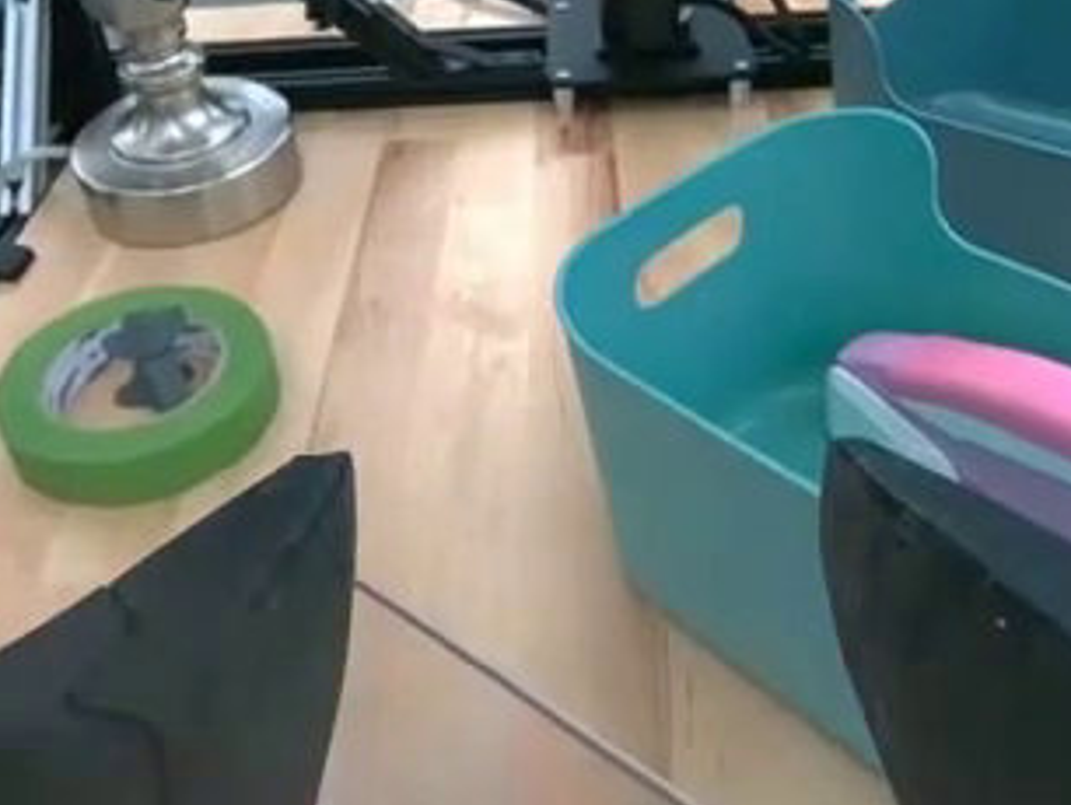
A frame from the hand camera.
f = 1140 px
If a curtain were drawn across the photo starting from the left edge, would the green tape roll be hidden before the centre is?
yes

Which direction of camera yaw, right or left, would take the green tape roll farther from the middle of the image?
right

